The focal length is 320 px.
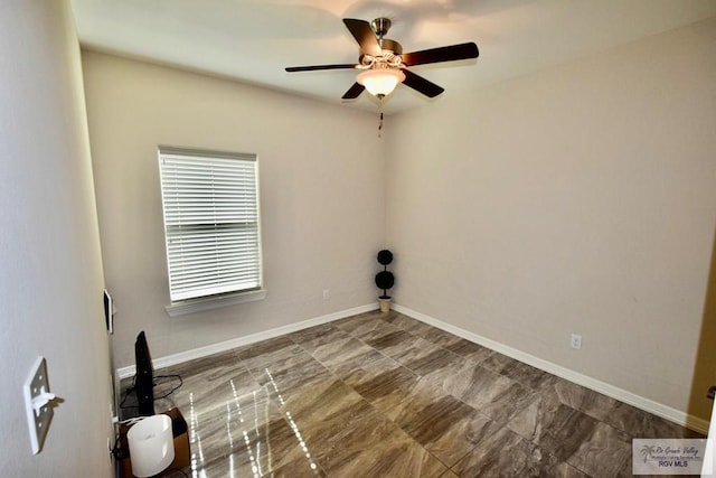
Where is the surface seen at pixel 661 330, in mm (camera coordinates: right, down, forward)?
(2206, 666, 2295)

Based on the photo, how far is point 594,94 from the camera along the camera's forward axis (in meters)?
2.49

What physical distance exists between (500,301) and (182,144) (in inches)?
135

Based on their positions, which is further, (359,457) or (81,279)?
(359,457)

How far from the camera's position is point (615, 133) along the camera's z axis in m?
2.40

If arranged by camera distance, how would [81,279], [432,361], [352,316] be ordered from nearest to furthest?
[81,279]
[432,361]
[352,316]

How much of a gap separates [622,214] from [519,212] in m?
0.78

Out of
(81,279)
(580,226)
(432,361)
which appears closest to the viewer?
(81,279)

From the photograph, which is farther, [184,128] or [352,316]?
[352,316]

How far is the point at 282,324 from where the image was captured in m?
3.67

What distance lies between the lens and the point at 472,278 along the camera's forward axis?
349 centimetres

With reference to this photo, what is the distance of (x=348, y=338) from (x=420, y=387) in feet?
3.71

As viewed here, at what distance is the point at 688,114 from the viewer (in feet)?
6.91

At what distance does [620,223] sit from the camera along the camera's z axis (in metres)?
2.43

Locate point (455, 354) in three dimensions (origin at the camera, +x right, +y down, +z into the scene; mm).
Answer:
(1002, 1180, 3236)

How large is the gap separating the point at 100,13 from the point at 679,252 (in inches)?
164

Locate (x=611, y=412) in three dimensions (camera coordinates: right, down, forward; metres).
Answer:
(1.88, 1.29, 2.35)

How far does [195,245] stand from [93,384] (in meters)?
1.86

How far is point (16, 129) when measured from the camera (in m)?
0.66

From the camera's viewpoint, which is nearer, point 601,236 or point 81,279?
point 81,279

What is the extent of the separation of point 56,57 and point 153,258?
1950 mm

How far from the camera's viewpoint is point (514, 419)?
89.7 inches

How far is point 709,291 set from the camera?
2.09 m
